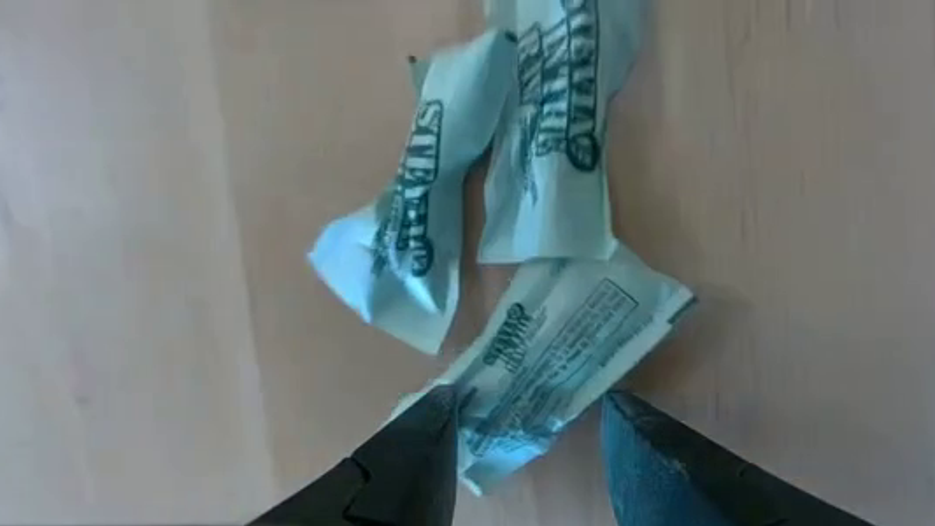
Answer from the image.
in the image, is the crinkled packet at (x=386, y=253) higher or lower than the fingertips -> The crinkled packet at (x=386, y=253) is higher in the image.
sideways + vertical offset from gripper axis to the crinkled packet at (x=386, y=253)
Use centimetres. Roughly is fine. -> You'd move 3 cm left and 3 cm up.
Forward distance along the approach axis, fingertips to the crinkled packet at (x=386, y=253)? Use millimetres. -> Around 10 mm to go.
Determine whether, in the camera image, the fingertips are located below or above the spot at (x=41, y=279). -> The fingertips appear below the spot at (x=41, y=279) in the camera image.
